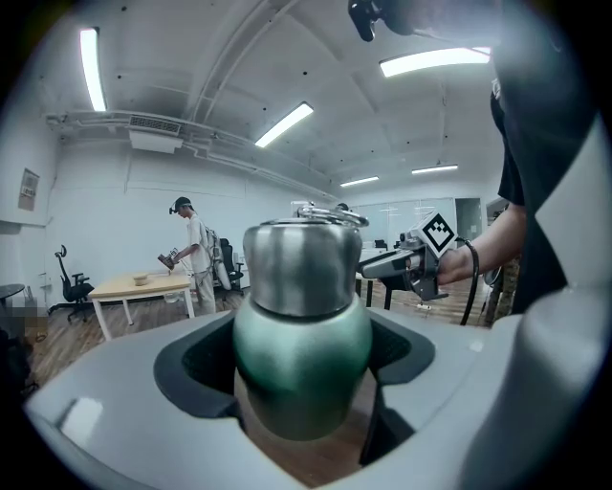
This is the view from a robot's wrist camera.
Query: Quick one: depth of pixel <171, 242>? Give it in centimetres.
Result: ~230 centimeters
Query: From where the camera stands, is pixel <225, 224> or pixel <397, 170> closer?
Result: Pixel <225, 224>
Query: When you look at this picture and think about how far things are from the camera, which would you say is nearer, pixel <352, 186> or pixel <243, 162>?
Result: Pixel <243, 162>
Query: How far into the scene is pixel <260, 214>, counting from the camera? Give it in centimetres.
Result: ~384 centimeters
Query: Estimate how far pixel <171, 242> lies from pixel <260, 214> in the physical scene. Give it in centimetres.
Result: ~226 centimeters
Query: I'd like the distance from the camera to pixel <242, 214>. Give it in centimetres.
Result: ~345 centimeters
